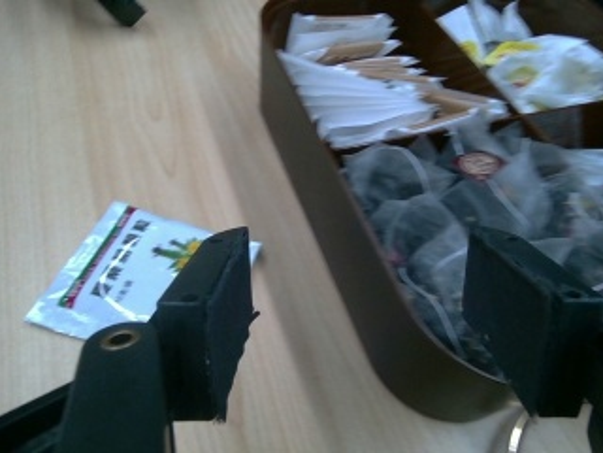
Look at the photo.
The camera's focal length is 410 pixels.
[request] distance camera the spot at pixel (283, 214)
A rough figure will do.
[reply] 23 cm.
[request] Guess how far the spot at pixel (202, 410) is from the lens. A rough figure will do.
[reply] 7 cm.
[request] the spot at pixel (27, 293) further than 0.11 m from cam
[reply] Yes.
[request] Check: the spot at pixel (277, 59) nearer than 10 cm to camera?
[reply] No.
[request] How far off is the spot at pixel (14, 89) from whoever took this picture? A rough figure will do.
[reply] 27 cm.
